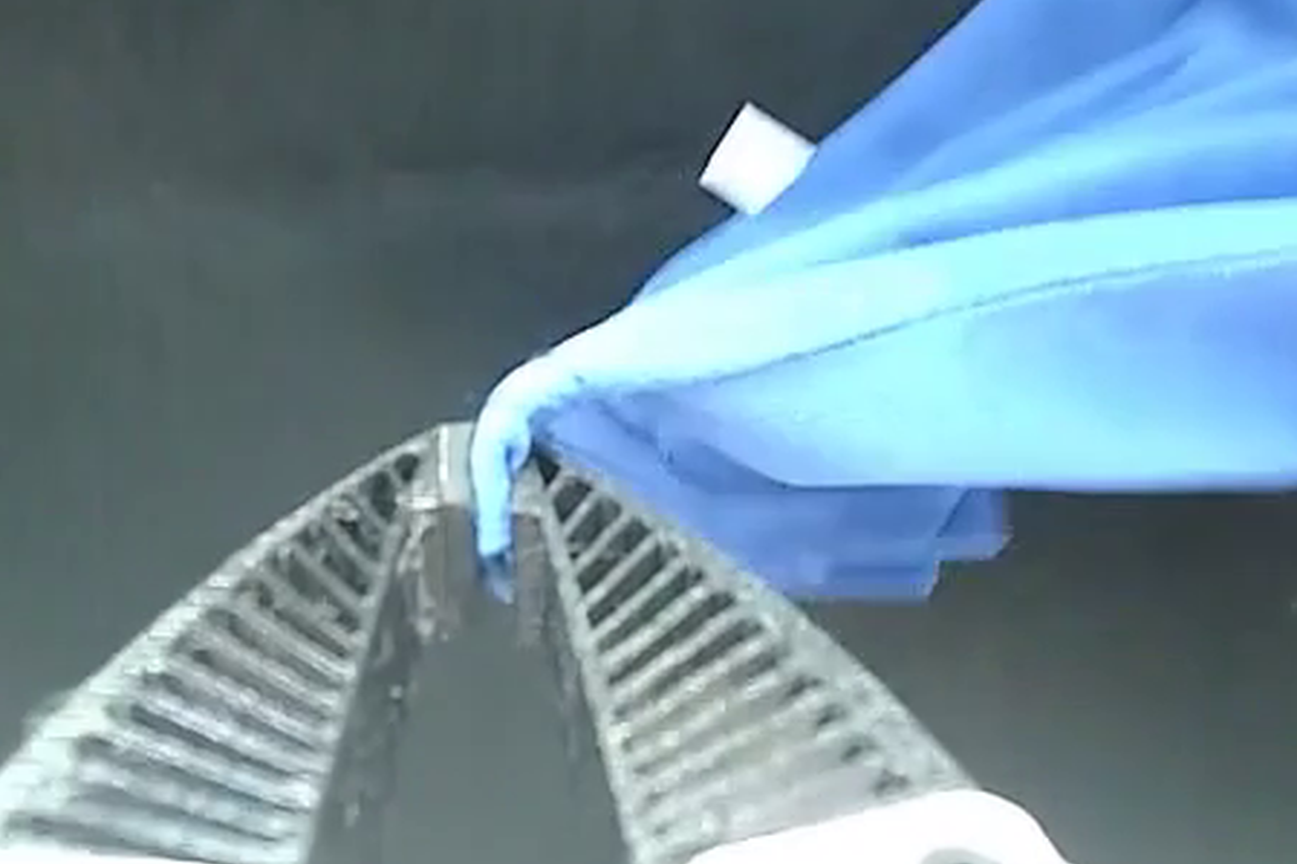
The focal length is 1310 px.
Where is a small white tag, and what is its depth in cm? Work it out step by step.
Location: (752, 154)
Edge pixels: (728, 202), (781, 123)
Apparent size = sqrt((781 - 728)**2 + (202 - 123)**2) = 95 px
Real size ~ 2.1 cm
Distance from the camera = focal length * real size / apparent size = 1310 * 2.1 / 95 = 29.0 cm
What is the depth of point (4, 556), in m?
0.32
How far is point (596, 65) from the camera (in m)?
0.30
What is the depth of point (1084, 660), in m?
0.28
